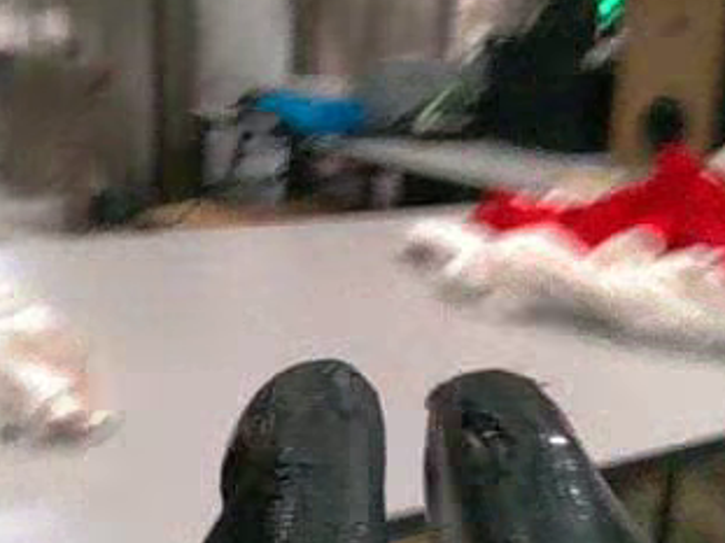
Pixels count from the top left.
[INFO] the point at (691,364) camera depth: 71.1 cm.
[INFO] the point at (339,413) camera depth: 8.6 cm.
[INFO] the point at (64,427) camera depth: 53.4 cm.
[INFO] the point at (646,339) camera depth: 76.6 cm.
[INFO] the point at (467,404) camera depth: 8.6 cm.
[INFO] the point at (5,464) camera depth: 49.9 cm.
